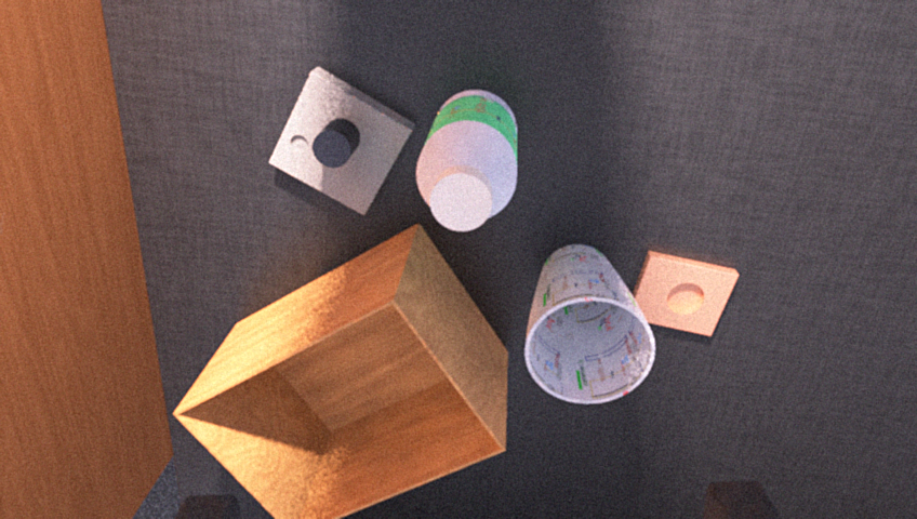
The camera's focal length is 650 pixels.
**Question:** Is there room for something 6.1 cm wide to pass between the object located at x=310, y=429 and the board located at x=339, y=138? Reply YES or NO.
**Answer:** NO

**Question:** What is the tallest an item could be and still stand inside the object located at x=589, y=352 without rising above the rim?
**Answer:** About 9.3 cm

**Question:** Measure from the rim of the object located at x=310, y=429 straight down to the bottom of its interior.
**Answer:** About 10.5 cm

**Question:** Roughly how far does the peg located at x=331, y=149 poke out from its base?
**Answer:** About 2.8 cm

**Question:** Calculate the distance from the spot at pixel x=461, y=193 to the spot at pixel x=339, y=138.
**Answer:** About 11.3 cm

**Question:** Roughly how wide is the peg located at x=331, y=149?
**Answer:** About 2.3 cm

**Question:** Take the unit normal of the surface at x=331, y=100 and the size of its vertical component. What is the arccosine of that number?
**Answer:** About 0 deg

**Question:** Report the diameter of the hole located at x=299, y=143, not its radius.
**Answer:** About 1.2 cm

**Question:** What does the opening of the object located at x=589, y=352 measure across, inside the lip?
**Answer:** About 7.1 cm

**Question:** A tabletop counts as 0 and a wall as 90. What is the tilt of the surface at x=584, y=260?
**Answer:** About 81 deg

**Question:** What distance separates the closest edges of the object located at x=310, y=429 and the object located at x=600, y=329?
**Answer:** About 3.8 cm

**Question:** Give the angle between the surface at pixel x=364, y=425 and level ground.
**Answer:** About 90 deg

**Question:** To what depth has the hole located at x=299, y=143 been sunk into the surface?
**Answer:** About 0.3 cm

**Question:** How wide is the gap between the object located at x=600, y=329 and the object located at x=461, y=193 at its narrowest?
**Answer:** About 6.3 cm

